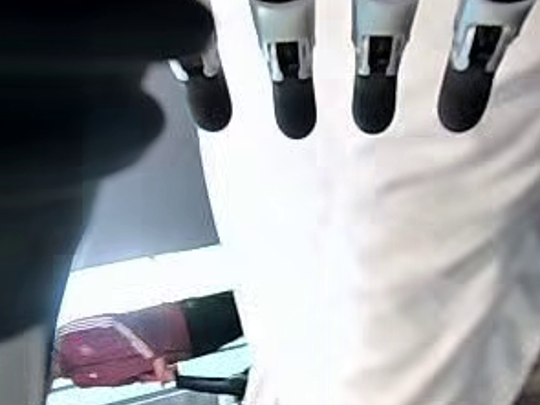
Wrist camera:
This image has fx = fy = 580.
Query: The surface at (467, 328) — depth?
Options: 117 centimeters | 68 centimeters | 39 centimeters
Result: 39 centimeters
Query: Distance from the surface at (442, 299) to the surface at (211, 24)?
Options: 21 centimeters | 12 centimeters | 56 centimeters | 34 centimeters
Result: 34 centimeters
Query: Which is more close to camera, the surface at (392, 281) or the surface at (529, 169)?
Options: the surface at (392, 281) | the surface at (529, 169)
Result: the surface at (529, 169)
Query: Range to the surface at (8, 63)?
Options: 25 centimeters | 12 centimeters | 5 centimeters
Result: 5 centimeters
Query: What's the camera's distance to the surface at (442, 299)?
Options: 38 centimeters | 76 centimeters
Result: 38 centimeters
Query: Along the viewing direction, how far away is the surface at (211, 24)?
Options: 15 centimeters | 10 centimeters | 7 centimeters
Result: 7 centimeters
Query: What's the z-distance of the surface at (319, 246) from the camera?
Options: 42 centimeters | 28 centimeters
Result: 42 centimeters
